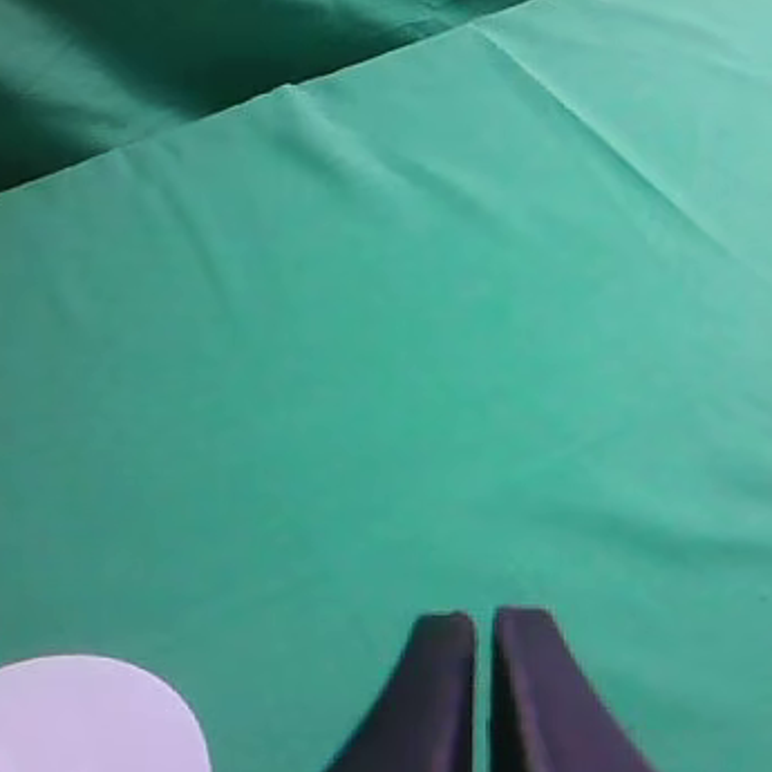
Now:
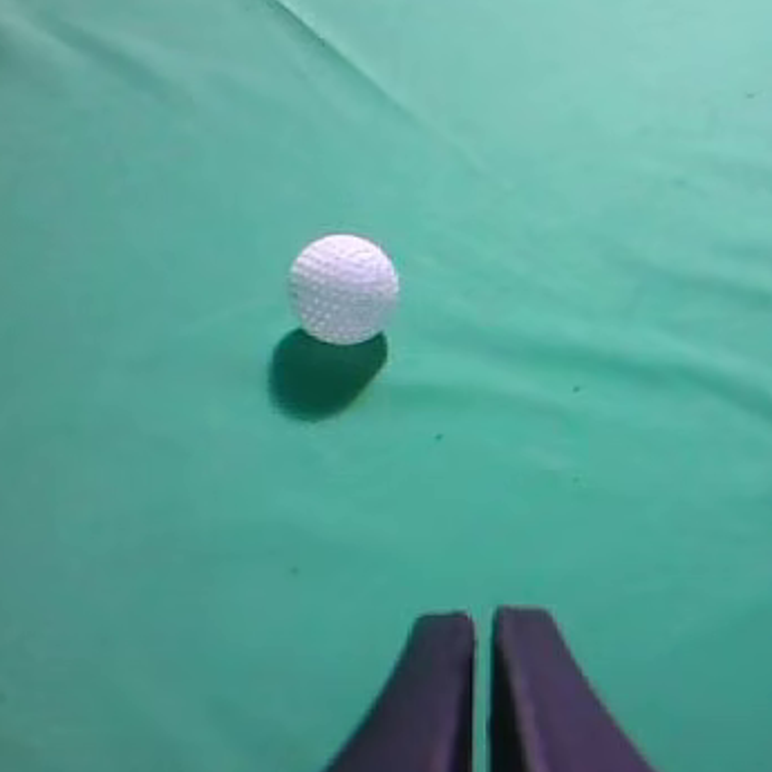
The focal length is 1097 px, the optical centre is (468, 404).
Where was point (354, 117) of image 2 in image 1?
[667, 252]
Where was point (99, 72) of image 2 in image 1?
[430, 205]
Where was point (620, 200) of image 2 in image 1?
out of view
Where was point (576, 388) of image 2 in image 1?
out of view
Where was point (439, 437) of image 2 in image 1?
[763, 599]
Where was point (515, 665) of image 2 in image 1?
on the gripper
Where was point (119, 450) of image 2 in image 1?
[463, 589]
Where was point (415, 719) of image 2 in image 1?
on the gripper
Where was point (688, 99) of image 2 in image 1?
out of view
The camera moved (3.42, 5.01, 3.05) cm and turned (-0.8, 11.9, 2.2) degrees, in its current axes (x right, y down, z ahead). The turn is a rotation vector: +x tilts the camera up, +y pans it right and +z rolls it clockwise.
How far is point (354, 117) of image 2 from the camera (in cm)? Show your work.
In image 1: (667, 252)
Lens distortion: small
Without the rotation = (667, 252) rotated by (0.8, -11.9, -2.2) degrees = (431, 236)
Shift in y = 236 − 117 = 119 px
Pixels from centre = 236 − 404 = -168 px
Depth = (focal length × move down − pixels from centre × move ahead) / shift = (1097 × 5.01 − (-168) × 3.05) / 119 = (5495.97 − (-512.4)) / 119 = 6008.37 / 119 = 50.5 cm
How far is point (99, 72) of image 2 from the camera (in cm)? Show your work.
In image 1: (430, 205)
Lens distortion: small
Without the rotation = (430, 205) rotated by (0.8, -11.9, -2.2) degrees = (188, 189)
Shift in y = 189 − 72 = 117 px
Pixels from centre = 189 − 404 = -215 px
Depth = (focal length × move down − pixels from centre × move ahead) / shift = (1097 × 5.01 − (-215) × 3.05) / 117 = (5495.97 − (-655.75)) / 117 = 6151.72 / 117 = 52.6 cm
